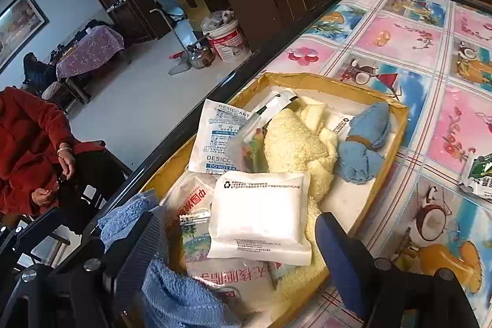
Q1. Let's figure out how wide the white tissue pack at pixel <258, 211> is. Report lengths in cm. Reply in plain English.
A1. The width across the white tissue pack at pixel <258, 211> works out to 7.1 cm.

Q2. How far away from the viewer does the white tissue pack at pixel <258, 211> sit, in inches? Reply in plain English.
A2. The camera sees the white tissue pack at pixel <258, 211> at a depth of 6.7 in.

